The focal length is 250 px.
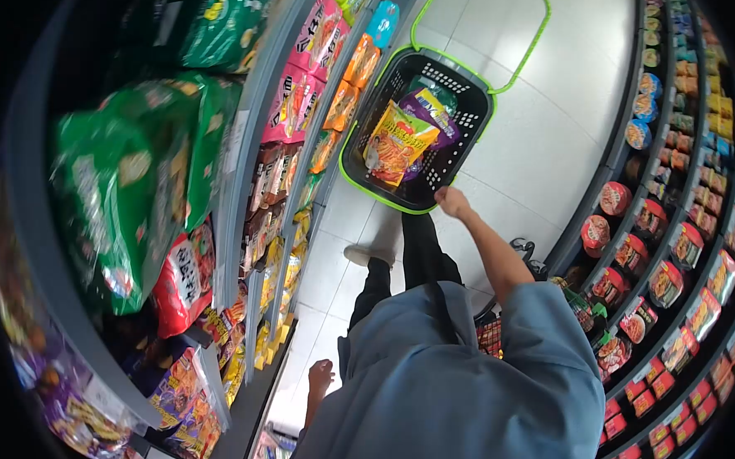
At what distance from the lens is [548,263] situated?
124.7 centimetres

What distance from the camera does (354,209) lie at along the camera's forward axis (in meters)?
1.327

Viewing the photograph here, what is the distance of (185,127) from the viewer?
0.611 feet

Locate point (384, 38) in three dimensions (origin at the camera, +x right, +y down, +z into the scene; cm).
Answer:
(5.5, -71.8, 75.2)

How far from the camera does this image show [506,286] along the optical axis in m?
0.385

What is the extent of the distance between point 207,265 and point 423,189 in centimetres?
74.0

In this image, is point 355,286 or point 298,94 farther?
point 355,286

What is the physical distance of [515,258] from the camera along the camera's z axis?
405mm

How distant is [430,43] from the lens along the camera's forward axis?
0.953 meters

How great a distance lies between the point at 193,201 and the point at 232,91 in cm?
14.9

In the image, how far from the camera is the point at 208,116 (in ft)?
0.718

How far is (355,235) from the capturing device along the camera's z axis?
139.8 cm

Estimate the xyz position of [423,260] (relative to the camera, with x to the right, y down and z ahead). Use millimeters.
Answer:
(144, 81, 639)

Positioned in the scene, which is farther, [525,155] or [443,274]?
[525,155]

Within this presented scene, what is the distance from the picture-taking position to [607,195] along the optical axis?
3.088ft

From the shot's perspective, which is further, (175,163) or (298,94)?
(298,94)

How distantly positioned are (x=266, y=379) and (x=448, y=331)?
50.25 inches

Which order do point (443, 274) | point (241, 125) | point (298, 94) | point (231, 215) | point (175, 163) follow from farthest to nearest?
point (443, 274)
point (298, 94)
point (231, 215)
point (241, 125)
point (175, 163)

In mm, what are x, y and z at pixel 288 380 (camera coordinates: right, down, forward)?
(-816, 1527, 2145)

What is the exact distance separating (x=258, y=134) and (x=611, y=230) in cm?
168.9

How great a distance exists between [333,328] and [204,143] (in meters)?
1.738

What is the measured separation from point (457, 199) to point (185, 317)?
2.154ft

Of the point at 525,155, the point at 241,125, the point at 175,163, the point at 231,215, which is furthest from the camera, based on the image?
the point at 525,155
